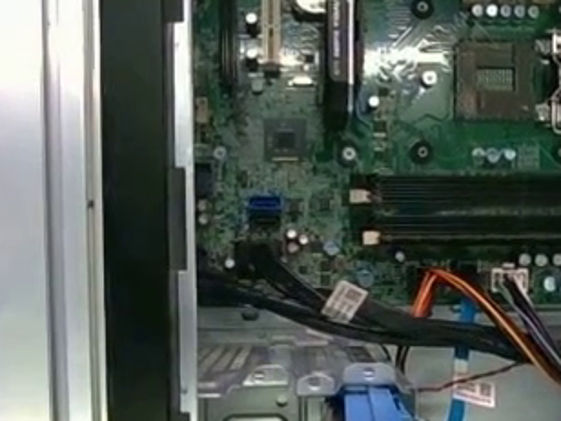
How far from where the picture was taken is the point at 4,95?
16.07 inches

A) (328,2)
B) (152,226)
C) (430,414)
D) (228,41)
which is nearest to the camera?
(152,226)

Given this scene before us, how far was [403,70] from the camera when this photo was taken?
0.386 meters

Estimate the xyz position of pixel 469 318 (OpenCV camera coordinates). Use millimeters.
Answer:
(90, 51, 336)

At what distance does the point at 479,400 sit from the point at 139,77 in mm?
213

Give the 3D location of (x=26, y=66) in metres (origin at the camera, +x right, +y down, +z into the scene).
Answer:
(-0.136, -0.076, 0.409)

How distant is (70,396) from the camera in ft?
1.295

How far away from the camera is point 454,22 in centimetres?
38.7

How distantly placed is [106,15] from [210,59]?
0.531 ft

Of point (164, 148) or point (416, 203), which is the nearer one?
point (164, 148)

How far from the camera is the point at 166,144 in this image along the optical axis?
8.95 inches

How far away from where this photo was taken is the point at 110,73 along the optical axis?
0.742 feet

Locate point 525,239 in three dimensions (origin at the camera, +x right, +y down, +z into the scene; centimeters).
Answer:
(12.7, 1.5, 36.9)

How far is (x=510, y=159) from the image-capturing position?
1.241 feet

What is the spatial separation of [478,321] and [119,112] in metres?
0.200

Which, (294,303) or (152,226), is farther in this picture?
(294,303)

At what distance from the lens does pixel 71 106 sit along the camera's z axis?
407 mm

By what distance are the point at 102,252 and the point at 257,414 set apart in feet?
0.641

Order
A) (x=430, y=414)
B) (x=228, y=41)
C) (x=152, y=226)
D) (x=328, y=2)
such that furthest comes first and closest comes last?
(x=228, y=41)
(x=430, y=414)
(x=328, y=2)
(x=152, y=226)

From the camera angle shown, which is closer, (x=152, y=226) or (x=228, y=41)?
(x=152, y=226)

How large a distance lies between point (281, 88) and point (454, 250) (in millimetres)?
123

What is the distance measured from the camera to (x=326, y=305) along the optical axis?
0.310 m
